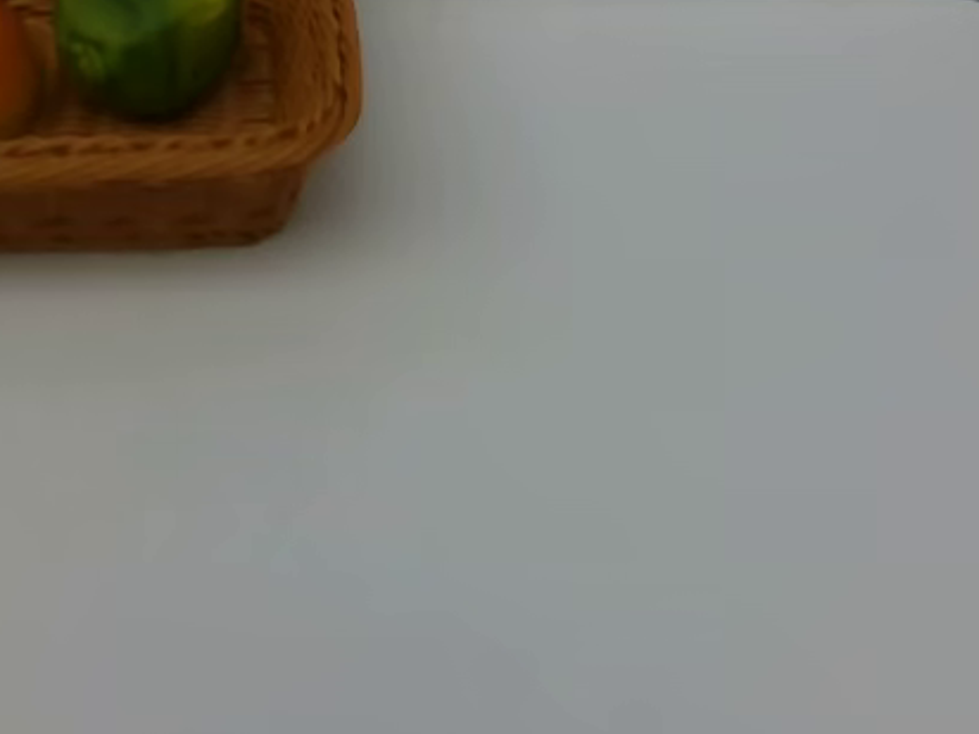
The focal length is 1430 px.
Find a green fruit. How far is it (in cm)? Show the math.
Location: (148, 5)
Edges: (55, 26), (238, 26)
Size in pixels = 238 - 55 = 183 px
True size ≈ 6.6 cm
Distance = focal length × true size / size in pixels = 1430 × 6.6 / 183 = 51.6 cm
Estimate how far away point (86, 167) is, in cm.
47.3
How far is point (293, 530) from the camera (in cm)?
45.0
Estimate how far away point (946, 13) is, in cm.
64.5
